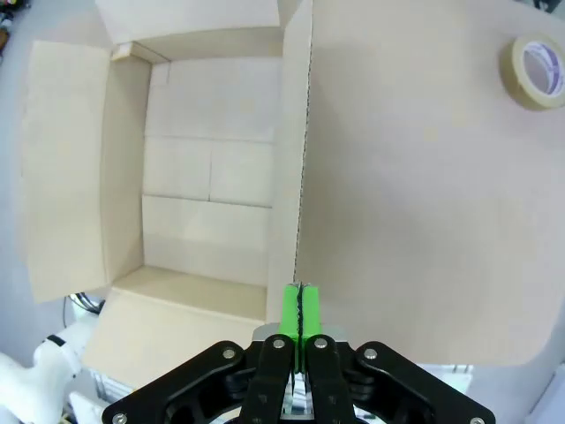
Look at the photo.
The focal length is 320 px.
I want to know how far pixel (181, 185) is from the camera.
Maybe 0.478 m.
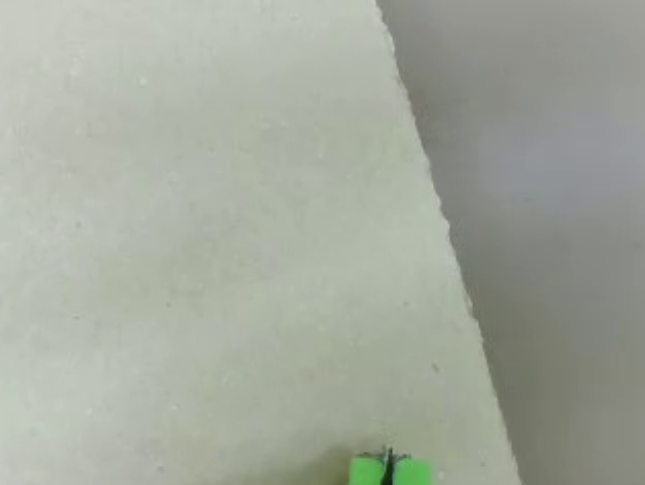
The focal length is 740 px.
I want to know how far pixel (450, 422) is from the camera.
Maybe 0.155 m.
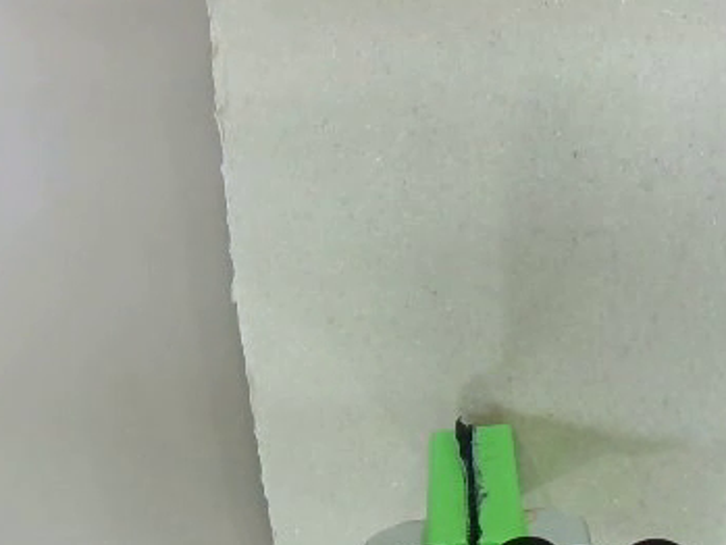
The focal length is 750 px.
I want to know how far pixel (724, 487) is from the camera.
Maybe 0.150 m.
